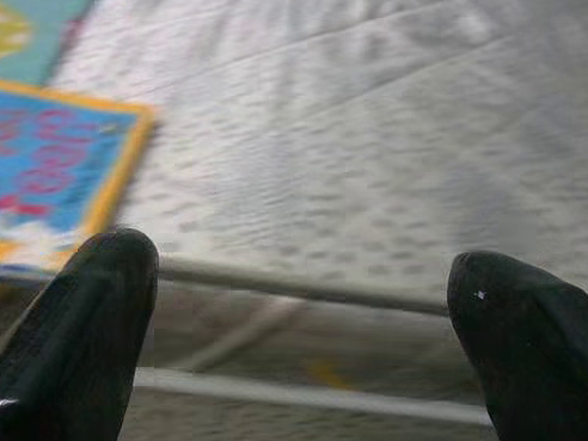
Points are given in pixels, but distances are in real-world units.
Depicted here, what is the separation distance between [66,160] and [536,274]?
0.29 metres

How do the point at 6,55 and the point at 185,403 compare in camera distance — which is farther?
the point at 6,55

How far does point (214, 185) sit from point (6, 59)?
216mm

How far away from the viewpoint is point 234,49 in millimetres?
449

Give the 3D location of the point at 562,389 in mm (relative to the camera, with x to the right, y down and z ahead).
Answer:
(37, 23, 67)

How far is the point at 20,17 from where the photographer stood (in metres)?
0.43

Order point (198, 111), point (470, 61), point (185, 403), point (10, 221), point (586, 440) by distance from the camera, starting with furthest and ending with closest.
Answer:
point (470, 61) → point (198, 111) → point (185, 403) → point (10, 221) → point (586, 440)

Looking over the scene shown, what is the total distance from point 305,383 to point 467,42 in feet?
1.36

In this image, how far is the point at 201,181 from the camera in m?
0.32

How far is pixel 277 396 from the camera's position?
297mm

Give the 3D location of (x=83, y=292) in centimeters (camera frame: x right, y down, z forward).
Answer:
(-3.1, 1.0, 6.9)

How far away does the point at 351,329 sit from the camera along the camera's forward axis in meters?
0.28

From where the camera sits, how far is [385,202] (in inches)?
13.15

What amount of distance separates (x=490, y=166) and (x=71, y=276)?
363 mm

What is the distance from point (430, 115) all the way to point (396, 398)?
23.8 centimetres

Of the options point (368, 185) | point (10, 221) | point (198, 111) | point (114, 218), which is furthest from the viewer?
point (198, 111)

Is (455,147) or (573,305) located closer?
(573,305)

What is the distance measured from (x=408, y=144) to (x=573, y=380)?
0.33 m

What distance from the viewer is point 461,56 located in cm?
50.6

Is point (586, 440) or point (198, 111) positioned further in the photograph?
point (198, 111)

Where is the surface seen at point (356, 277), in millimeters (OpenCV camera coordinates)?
(37, 34, 285)

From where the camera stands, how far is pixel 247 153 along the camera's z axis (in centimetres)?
34.8

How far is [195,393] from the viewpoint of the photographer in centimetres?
30.0
